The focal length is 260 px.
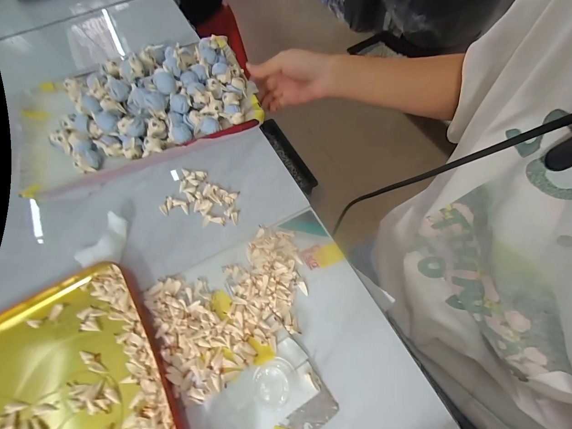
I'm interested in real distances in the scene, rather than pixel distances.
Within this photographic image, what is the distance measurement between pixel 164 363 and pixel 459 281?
30.0 centimetres

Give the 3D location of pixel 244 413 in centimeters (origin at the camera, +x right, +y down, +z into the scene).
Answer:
(-3.3, 16.0, 21.0)

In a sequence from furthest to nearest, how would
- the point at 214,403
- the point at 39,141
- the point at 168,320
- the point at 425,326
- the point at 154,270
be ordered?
the point at 39,141
the point at 425,326
the point at 154,270
the point at 168,320
the point at 214,403

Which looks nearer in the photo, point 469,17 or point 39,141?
point 39,141

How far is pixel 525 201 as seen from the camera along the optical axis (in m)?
0.199

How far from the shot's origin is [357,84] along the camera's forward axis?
13.55 inches

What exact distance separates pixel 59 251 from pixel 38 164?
0.412 ft

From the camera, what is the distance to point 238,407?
21.2 cm

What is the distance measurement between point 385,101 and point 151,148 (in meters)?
0.308

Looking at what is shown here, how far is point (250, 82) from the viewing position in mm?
366

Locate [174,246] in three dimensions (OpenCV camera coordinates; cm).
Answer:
(-11.8, 3.4, 27.7)

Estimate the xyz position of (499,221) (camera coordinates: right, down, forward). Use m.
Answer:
(0.177, 0.006, 0.217)

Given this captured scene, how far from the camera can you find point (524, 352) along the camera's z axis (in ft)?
0.755

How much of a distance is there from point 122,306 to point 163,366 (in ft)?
0.229

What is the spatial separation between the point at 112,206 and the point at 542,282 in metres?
0.422

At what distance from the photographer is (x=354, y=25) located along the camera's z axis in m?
2.027

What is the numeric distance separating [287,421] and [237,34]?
1.533 metres

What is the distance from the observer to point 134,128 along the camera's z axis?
314 millimetres

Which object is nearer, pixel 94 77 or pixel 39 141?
pixel 94 77

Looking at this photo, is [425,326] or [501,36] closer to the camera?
[501,36]

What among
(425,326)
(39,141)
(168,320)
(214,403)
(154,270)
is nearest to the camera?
(214,403)

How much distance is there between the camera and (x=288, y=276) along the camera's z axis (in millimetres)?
257

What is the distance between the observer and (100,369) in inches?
9.09
